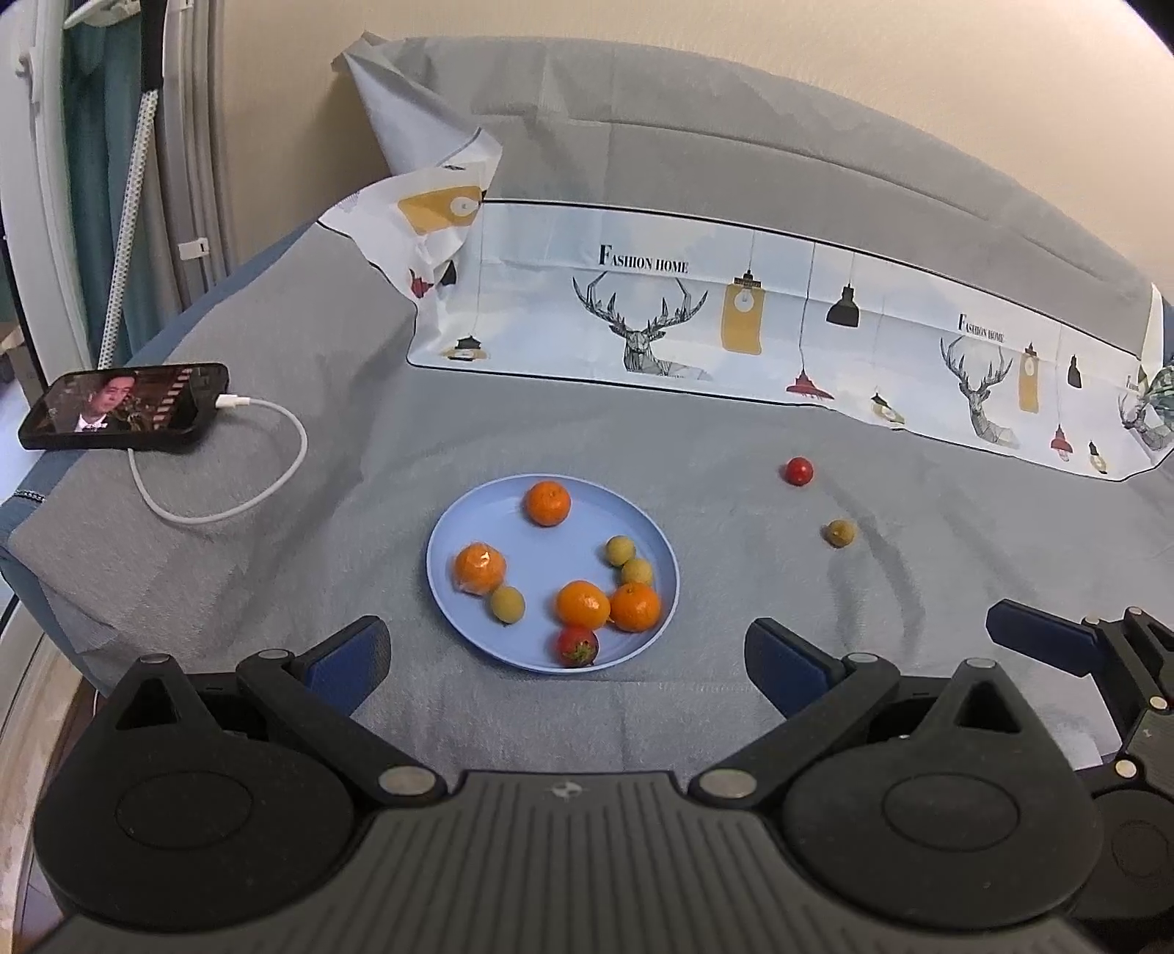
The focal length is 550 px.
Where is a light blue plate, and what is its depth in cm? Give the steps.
Location: (544, 558)
Opposite edges: (426, 567), (678, 581)
Size in pixels = √((678 − 426)² + (581 − 567)²) = 252 px
Actual size ≈ 19.6 cm
Depth = focal length × actual size ÷ size in pixels = 550 × 19.6 ÷ 252 = 42.8 cm
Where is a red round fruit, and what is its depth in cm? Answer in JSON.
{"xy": [577, 647], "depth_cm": 36.0}
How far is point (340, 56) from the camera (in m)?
0.55
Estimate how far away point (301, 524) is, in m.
0.36
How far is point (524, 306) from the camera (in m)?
0.74
